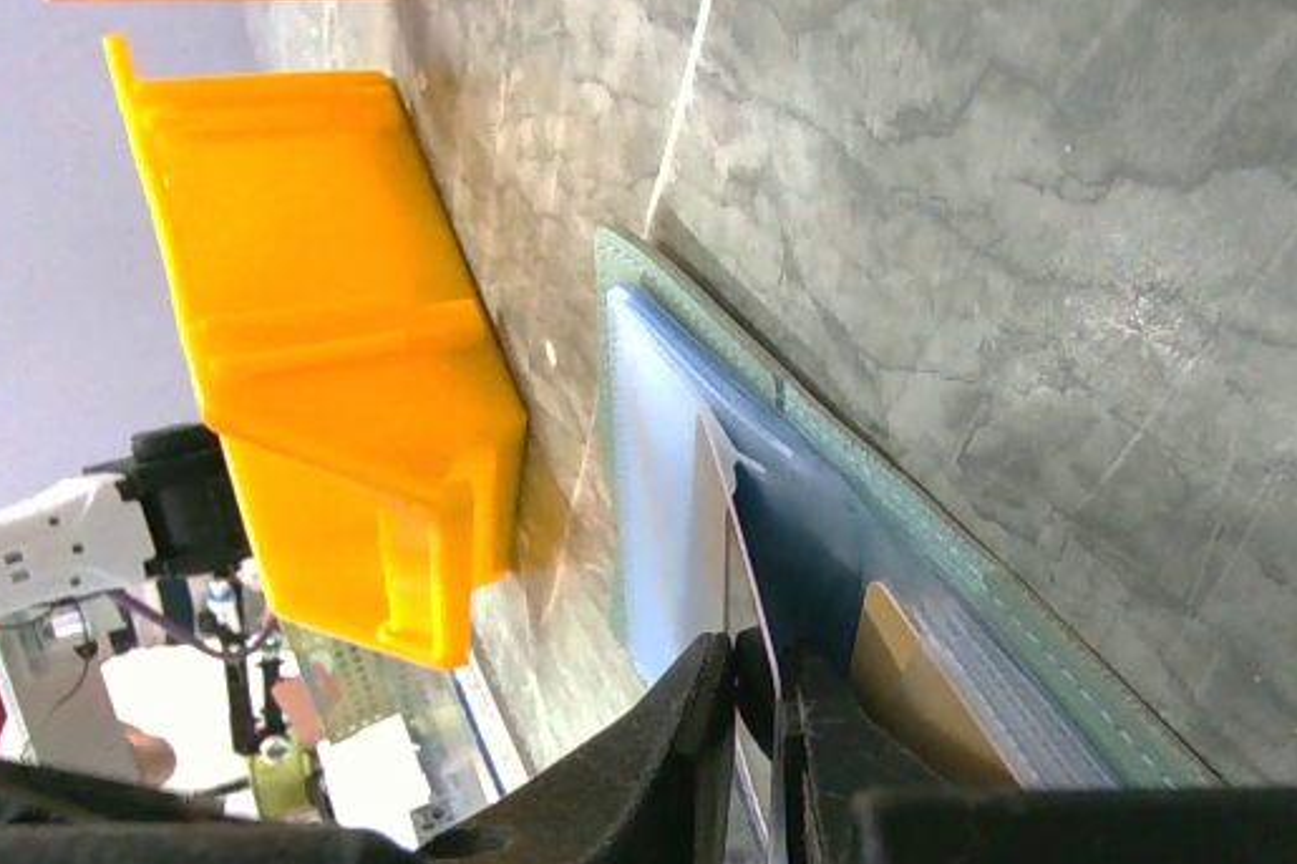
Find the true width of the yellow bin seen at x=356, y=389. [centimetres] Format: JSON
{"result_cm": 8.2}

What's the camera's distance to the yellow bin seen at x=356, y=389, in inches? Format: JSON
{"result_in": 10.3}

